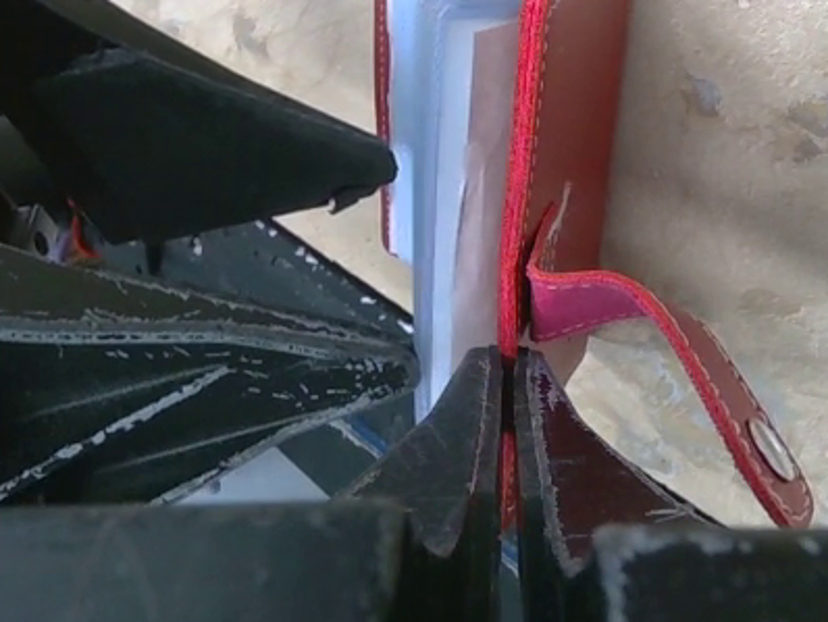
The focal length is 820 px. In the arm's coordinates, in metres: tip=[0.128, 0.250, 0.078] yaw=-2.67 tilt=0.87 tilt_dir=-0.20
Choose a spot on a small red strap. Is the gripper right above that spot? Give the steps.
Small red strap: pixel (568, 300)
Going straight down, the gripper lands at: (705, 270)
Offset right in the image ≈ 0.013 m (measured in the arm's xy plane; from this camera angle, the point appears left of the landing spot)
Offset up in the image ≈ 0.017 m (measured in the arm's xy plane; from this camera angle, the point appears below the landing spot)
Image right, in the arm's axes = (cos(yaw), sin(yaw)) = (cos(-2.67), sin(-2.67)) = (-0.891, -0.454)
Image up, in the arm's axes = (-sin(yaw), cos(yaw)) = (0.454, -0.891)
Move = offset right × image right + offset up × image up = 0.013 × (-0.891, -0.454) + 0.017 × (0.454, -0.891) = (-0.004, -0.021) m
Goal = tip + move = (0.128, 0.250) + (-0.004, -0.021) = (0.124, 0.229) m
Length of the move = √((-0.004)² + (-0.021)²) = 0.021 m
Lined up (within 0.02 m)? 0.021 ≥ 0.02, so no
